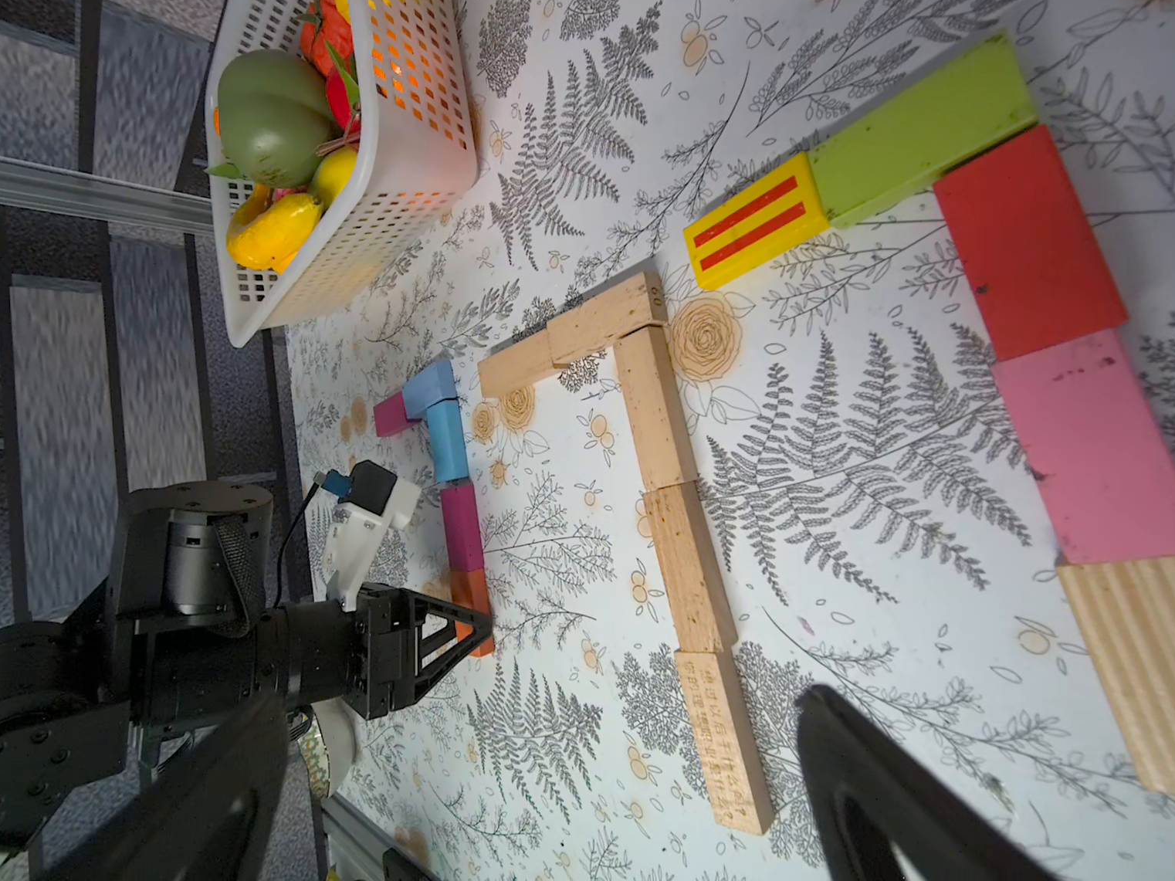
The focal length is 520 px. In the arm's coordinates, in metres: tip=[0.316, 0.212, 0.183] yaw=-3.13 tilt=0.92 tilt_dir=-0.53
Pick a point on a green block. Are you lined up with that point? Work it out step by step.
Green block: pixel (964, 106)
Going straight down, the gripper lands at: (861, 544)
Error right in the image ≈ 0.031 m
Error up in the image ≈ 0.145 m
Image right, in the arm's axes = (cos(yaw), sin(yaw)) = (cos(-3.13), sin(-3.13)) = (-1.000, -0.012)
Image up, in the arm's axes = (-sin(yaw), cos(yaw)) = (0.012, -1.000)
Move = error right × image right + error up × image up = 0.031 × (-1.000, -0.012) + 0.145 × (0.012, -1.000) = (-0.029, -0.145) m
Goal = tip + move = (0.316, 0.212) + (-0.029, -0.145) = (0.287, 0.067) m
Distance to move = √((-0.029)² + (-0.145)²) = 0.148 m
Lined up (within 0.02 m)? 0.148 ≥ 0.02, so no
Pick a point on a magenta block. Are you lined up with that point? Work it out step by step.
Magenta block: pixel (1119, 506)
Going straight down, the gripper lands at: (861, 544)
Error right in the image ≈ 0.069 m
Error up in the image ≈ 0.026 m
Image right, in the arm's axes = (cos(yaw), sin(yaw)) = (cos(-3.13), sin(-3.13)) = (-1.000, -0.012)
Image up, in the arm's axes = (-sin(yaw), cos(yaw)) = (0.012, -1.000)
Move = error right × image right + error up × image up = 0.069 × (-1.000, -0.012) + 0.026 × (0.012, -1.000) = (-0.069, -0.027) m
Goal = tip + move = (0.316, 0.212) + (-0.069, -0.027) = (0.247, 0.185) m
Distance to move = √((-0.069)² + (-0.027)²) = 0.074 m
Lined up (within 0.02 m)? 0.074 ≥ 0.02, so no
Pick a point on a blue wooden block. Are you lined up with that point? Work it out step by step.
Blue wooden block: pixel (429, 387)
Going straight down, the gripper lands at: (861, 544)
Error right in the image ≈ -0.308 m
Error up in the image ≈ 0.063 m
Image right, in the arm's axes = (cos(yaw), sin(yaw)) = (cos(-3.13), sin(-3.13)) = (-1.000, -0.012)
Image up, in the arm's axes = (-sin(yaw), cos(yaw)) = (0.012, -1.000)
Move = error right × image right + error up × image up = -0.308 × (-1.000, -0.012) + 0.063 × (0.012, -1.000) = (0.309, -0.059) m
Goal = tip + move = (0.316, 0.212) + (0.309, -0.059) = (0.625, 0.153) m
Distance to move = √(0.309² + (-0.059)²) = 0.315 m
Lined up (within 0.02 m)? 0.315 ≥ 0.02, so no
